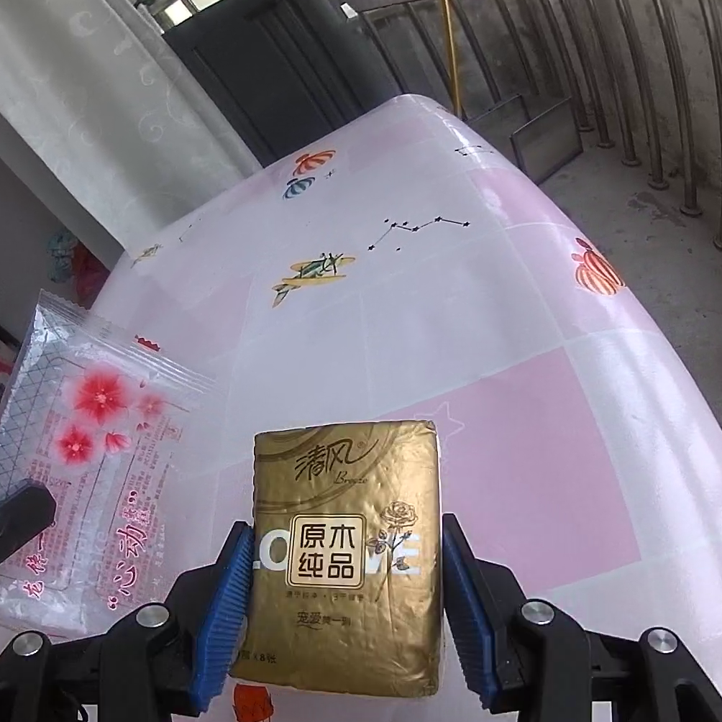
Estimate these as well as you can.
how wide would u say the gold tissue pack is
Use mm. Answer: The gold tissue pack: about 45 mm.
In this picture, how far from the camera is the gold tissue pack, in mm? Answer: About 102 mm from the camera.
